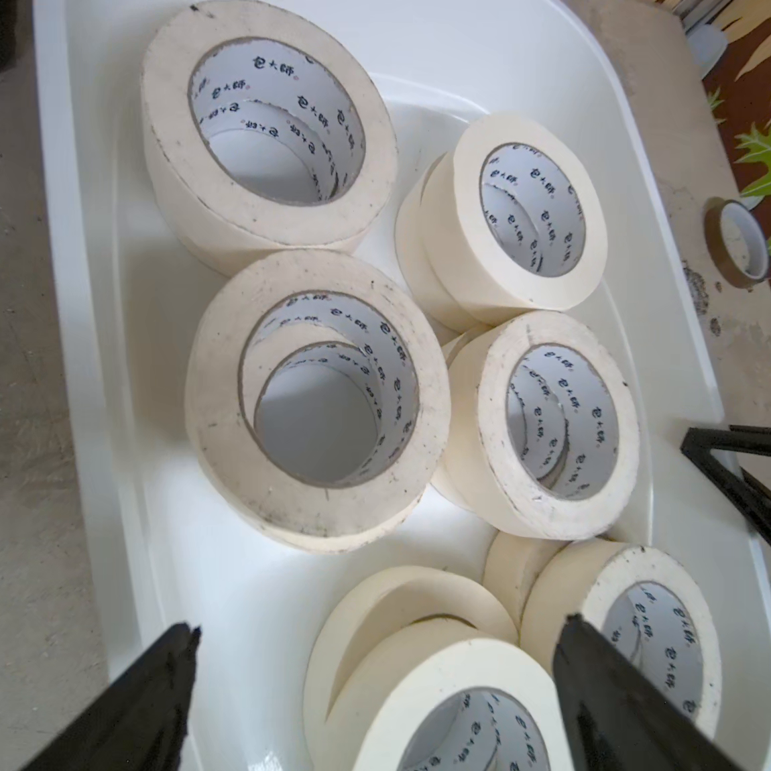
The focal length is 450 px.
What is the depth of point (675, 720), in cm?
6.8
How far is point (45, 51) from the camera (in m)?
0.153
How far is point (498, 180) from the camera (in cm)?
28.2
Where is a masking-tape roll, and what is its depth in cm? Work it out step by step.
Position in the image: (634, 593)
Opposite edges: (535, 581), (720, 658)
Span in pixels = sqrt((720 - 535)^2 + (658 - 581)^2) = 200 px
Physical span ≈ 10.5 cm
Distance = focal length * physical span / span in pixels = 450 * 10.5 / 200 = 23.6 cm
